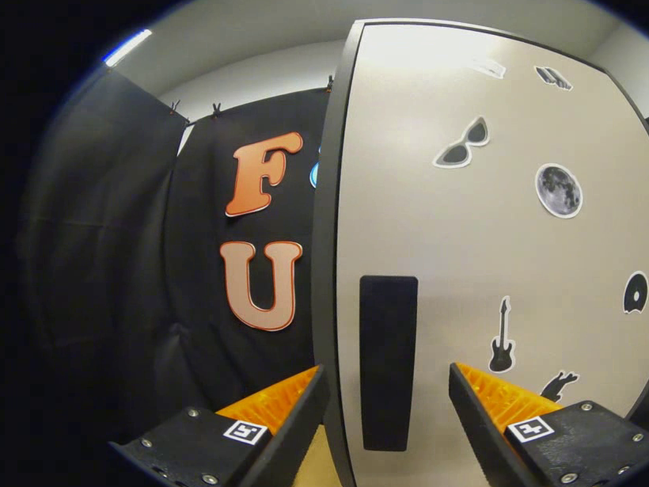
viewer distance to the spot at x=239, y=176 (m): 0.86
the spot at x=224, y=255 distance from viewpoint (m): 0.84
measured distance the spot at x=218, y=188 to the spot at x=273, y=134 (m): 0.29
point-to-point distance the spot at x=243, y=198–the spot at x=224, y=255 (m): 0.22
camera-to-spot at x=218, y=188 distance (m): 0.88
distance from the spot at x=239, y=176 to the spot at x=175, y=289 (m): 0.52
